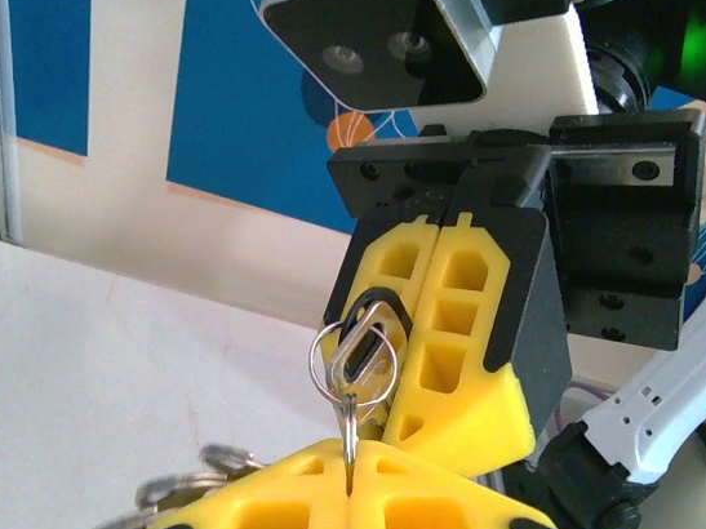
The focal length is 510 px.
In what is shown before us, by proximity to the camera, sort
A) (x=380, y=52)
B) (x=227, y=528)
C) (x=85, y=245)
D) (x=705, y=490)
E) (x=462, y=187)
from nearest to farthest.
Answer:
(x=227, y=528), (x=380, y=52), (x=462, y=187), (x=705, y=490), (x=85, y=245)

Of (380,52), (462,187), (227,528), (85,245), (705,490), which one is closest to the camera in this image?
(227,528)

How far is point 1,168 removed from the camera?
0.685 meters

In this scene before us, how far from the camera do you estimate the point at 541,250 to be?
111 millimetres

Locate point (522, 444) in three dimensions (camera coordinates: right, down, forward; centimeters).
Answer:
(3.9, 4.2, 11.7)

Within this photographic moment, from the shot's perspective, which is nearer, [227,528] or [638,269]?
[227,528]

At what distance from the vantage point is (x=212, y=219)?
0.717m

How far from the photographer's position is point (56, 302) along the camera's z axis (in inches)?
24.11

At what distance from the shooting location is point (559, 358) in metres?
0.131

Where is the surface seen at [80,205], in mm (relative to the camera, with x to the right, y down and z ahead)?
(-392, -84, 721)

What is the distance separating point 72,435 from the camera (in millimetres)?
468

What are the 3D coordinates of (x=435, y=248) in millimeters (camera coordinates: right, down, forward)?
(20, -4, 125)

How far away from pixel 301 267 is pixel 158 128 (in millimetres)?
268

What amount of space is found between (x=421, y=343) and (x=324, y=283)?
0.638 metres

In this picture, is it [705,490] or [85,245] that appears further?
[85,245]

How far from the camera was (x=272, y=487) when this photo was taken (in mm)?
72

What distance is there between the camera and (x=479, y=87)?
0.364ft

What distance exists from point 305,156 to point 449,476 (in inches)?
24.38

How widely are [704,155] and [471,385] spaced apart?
0.080 m

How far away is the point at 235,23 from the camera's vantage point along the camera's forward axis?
0.597 metres

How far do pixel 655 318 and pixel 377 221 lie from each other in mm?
81

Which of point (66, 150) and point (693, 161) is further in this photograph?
point (66, 150)
